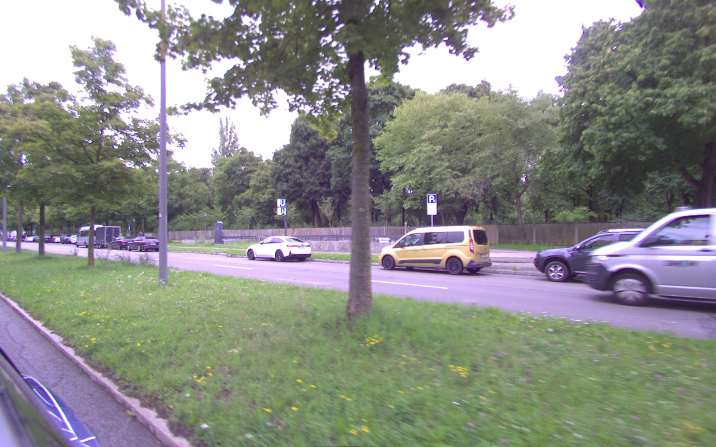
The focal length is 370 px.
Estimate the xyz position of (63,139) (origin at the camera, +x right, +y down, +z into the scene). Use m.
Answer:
(-9.75, -2.71, 12.58)

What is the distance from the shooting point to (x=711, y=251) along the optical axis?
22.1 feet

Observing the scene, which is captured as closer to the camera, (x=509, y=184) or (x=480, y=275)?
(x=480, y=275)

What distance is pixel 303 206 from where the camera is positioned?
61726 millimetres

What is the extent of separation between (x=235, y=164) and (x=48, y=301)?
62.4 m

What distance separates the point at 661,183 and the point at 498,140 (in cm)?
1327

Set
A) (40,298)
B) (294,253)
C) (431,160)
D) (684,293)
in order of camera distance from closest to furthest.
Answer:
(684,293) < (40,298) < (294,253) < (431,160)

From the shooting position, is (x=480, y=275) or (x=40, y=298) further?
(x=480, y=275)

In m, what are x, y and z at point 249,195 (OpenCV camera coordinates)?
(-16.80, -4.30, 60.67)

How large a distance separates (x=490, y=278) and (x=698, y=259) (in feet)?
20.2

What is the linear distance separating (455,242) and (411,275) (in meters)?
2.05

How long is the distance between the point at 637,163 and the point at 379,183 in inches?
1281

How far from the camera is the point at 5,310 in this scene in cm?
733

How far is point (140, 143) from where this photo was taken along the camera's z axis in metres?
14.1

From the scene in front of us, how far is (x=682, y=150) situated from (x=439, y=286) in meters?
13.3

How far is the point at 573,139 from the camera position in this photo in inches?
748

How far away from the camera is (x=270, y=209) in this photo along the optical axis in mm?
60370

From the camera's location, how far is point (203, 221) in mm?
70806

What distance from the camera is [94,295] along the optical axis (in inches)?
266

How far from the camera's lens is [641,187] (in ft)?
65.6

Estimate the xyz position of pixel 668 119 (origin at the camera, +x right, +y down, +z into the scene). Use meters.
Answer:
(11.83, -3.76, 13.92)

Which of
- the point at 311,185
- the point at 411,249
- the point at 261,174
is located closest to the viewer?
the point at 411,249

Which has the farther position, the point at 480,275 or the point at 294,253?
the point at 294,253
